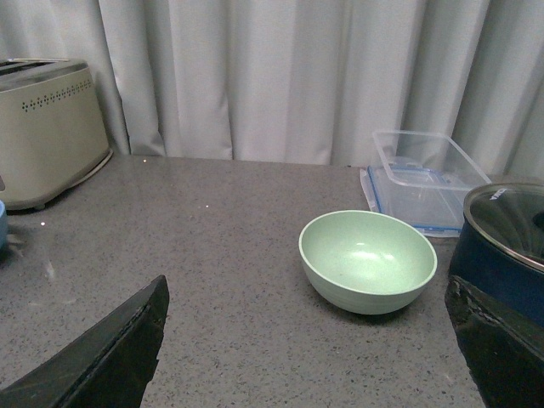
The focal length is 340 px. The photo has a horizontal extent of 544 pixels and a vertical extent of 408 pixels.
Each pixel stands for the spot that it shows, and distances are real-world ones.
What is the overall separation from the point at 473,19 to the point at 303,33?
0.260 meters

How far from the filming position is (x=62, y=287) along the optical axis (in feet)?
1.236

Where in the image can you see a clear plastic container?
[422, 178]

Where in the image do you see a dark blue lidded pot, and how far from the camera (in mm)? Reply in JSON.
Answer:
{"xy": [506, 246], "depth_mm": 289}

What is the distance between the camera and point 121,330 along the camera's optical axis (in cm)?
7.5

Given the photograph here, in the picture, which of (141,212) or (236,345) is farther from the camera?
(141,212)

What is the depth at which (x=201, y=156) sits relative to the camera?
690 millimetres

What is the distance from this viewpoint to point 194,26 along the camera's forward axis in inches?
21.58

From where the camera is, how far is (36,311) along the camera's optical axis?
0.346m

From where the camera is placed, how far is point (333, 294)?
0.312m

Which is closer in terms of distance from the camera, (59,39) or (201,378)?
(201,378)

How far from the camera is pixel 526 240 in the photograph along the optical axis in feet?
1.218

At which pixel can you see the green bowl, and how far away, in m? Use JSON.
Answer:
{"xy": [367, 261], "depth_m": 0.397}

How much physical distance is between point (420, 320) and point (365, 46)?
17.48 inches

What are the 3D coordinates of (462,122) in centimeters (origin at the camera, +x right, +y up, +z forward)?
(36.2, 16.3, 63.8)

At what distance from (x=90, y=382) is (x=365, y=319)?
309 millimetres

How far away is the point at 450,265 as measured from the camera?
1.288 feet

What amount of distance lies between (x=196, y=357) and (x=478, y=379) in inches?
10.23

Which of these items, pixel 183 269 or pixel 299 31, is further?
pixel 299 31

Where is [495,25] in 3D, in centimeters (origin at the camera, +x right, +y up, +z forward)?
(36.0, 29.5, 54.2)
